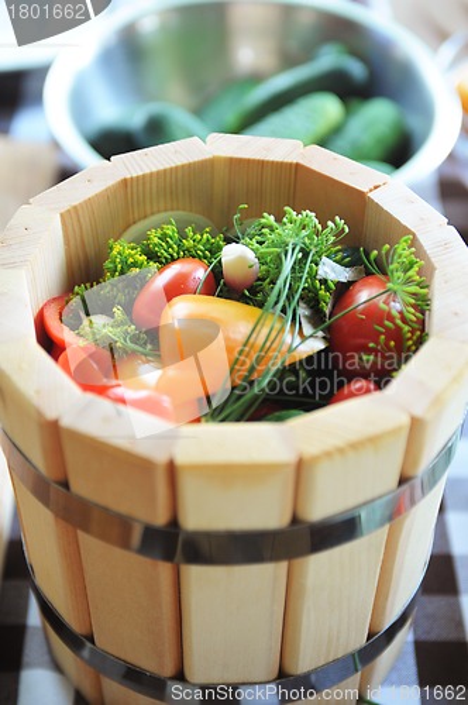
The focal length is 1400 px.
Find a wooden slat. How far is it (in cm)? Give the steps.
Location: (140, 497)
Edge pixels: (106, 401), (148, 669)
Apparent span = sqrt((148 - 106)^2 + (669 - 401)^2) = 271 px
Physical span: about 14.5 cm
Depth = focal length * physical span / apparent span = 1400 * 14.5 / 271 = 74.9 cm
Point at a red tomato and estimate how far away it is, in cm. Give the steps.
Location: (370, 330)
Edge pixels: (368, 375), (372, 275)
Apparent span = sqrt((372 - 368)^2 + (375 - 275)^2) = 100 px
Physical span: about 5.9 cm
Depth = focal length * physical span / apparent span = 1400 * 5.9 / 100 = 82.6 cm
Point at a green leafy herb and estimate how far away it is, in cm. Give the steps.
Location: (403, 289)
Edge pixels: (395, 244), (413, 351)
Apparent span = sqrt((413 - 395)^2 + (351 - 244)^2) = 109 px
Physical span: about 6.4 cm
Depth = focal length * physical span / apparent span = 1400 * 6.4 / 109 = 82.2 cm
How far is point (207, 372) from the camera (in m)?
0.794
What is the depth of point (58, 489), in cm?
76.4
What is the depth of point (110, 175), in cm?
86.8
